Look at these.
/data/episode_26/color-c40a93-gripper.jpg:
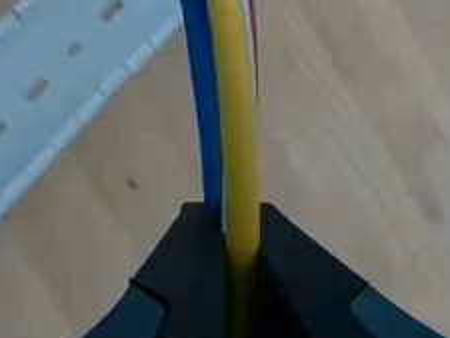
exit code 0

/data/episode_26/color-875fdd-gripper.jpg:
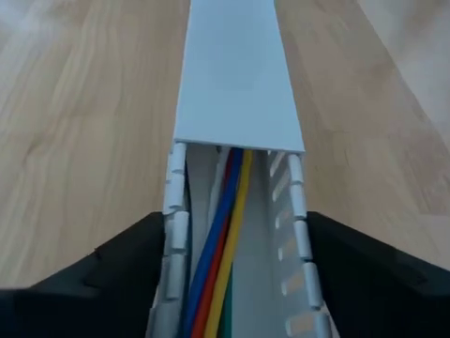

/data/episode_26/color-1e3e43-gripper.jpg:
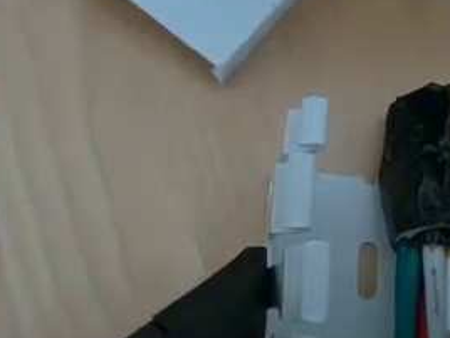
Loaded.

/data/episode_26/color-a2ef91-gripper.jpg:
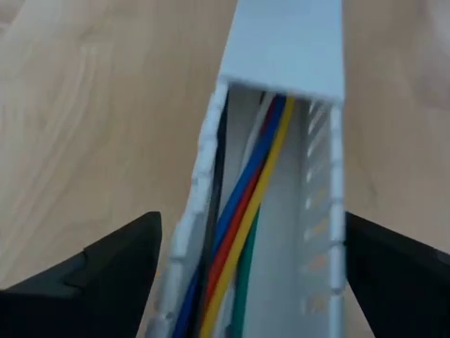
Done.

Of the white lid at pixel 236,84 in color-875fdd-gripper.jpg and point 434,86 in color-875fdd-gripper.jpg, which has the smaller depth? white lid at pixel 236,84 in color-875fdd-gripper.jpg
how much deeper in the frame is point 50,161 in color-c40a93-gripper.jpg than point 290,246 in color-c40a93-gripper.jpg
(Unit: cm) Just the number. 20.1
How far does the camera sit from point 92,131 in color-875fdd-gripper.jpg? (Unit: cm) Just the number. 16.7
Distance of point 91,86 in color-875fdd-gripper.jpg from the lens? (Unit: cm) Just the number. 18.9
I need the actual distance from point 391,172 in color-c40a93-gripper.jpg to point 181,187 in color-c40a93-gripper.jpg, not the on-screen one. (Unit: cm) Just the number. 10.0
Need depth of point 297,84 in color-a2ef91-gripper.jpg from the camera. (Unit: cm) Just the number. 11.5
